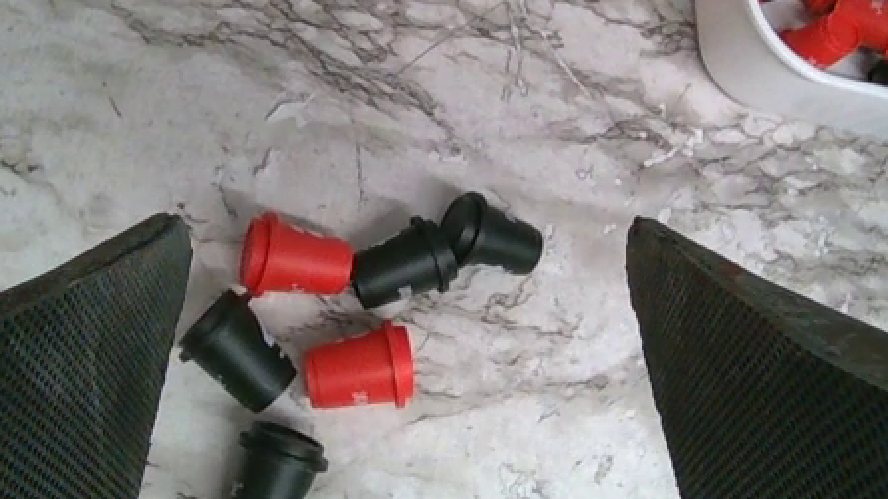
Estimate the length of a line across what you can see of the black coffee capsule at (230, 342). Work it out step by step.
True span ≈ 4.3 cm
Endpoints: (203, 315), (280, 392)
Span in the image = sqrt((280 - 203)^2 + (392 - 315)^2) = 109 px
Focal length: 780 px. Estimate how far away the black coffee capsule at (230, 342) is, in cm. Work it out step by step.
Distance = focal length * true span / span in the image = 780 * 4.3 / 109 = 30.8 cm
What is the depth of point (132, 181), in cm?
34.4
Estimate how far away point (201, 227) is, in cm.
34.5
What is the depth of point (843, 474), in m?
0.08
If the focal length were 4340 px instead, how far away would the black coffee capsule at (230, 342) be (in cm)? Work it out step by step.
Distance = focal length * true span / span in the image = 4340 * 4.3 / 109 = 171.2 cm
